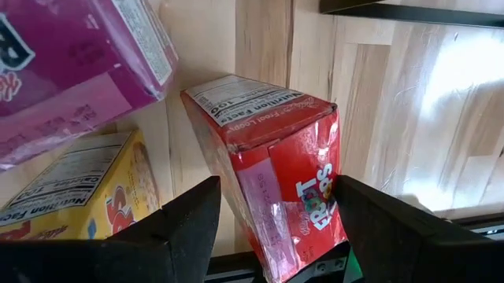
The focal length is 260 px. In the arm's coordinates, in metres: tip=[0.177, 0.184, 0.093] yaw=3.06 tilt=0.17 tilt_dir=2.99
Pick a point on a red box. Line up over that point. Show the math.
Red box: pixel (275, 149)
Spot straight below the gripper: (281, 185)
Gap right in the image ≈ -0.007 m
Gap up in the image ≈ 0.023 m
Image right, in the arm's axes = (cos(yaw), sin(yaw)) = (cos(3.06), sin(3.06)) = (-0.997, 0.082)
Image up, in the arm's axes = (-sin(yaw), cos(yaw)) = (-0.082, -0.997)
Move = gap right × image right + gap up × image up = -0.007 × (-0.997, 0.082) + 0.023 × (-0.082, -0.997) = (0.005, -0.024) m
Goal = tip + move = (0.177, 0.184) + (0.005, -0.024) = (0.182, 0.160) m
Distance to move = √(0.005² + (-0.024)²) = 0.025 m
Lined up already (within 0.02 m)? 0.025 ≥ 0.02, so no
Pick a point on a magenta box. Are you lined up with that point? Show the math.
Magenta box: pixel (71, 54)
Spot straight below the gripper: (281, 185)
Gap right in the image ≈ -0.062 m
Gap up in the image ≈ 0.053 m
Image right, in the arm's axes = (cos(yaw), sin(yaw)) = (cos(3.06), sin(3.06)) = (-0.997, 0.082)
Image up, in the arm's axes = (-sin(yaw), cos(yaw)) = (-0.082, -0.997)
Move = gap right × image right + gap up × image up = -0.062 × (-0.997, 0.082) + 0.053 × (-0.082, -0.997) = (0.057, -0.058) m
Goal = tip + move = (0.177, 0.184) + (0.057, -0.058) = (0.234, 0.126) m
Distance to move = √(0.057² + (-0.058)²) = 0.081 m
Lined up (within 0.02 m)? 0.081 ≥ 0.02, so no
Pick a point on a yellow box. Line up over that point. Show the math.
Yellow box: pixel (79, 189)
Spot straight below the gripper: (281, 185)
Gap right in the image ≈ -0.090 m
Gap up in the image ≈ -0.006 m
Image right, in the arm's axes = (cos(yaw), sin(yaw)) = (cos(3.06), sin(3.06)) = (-0.997, 0.082)
Image up, in the arm's axes = (-sin(yaw), cos(yaw)) = (-0.082, -0.997)
Move = gap right × image right + gap up × image up = -0.090 × (-0.997, 0.082) + (-0.006) × (-0.082, -0.997) = (0.090, -0.001) m
Goal = tip + move = (0.177, 0.184) + (0.090, -0.001) = (0.267, 0.183) m
Distance to move = √(0.090² + (-0.001)²) = 0.090 m
Lined up already (within 0.02 m)? 0.090 ≥ 0.02, so no
